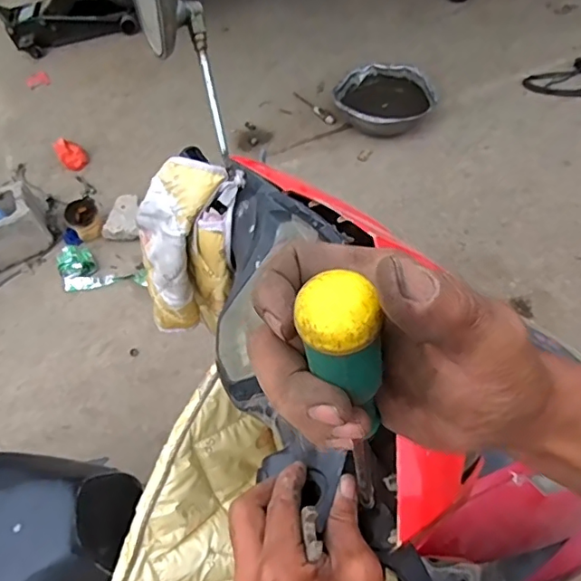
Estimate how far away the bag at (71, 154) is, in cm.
178.3
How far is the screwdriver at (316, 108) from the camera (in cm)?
175.2
